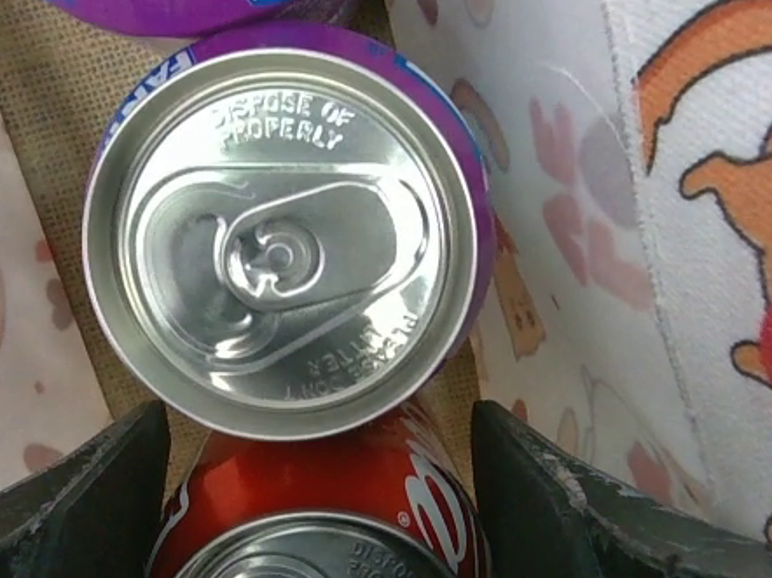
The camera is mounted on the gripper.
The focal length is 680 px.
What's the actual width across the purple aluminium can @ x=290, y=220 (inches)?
Roughly 2.2 inches.
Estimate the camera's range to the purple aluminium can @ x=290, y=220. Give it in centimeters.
Approximately 9.4 centimeters.
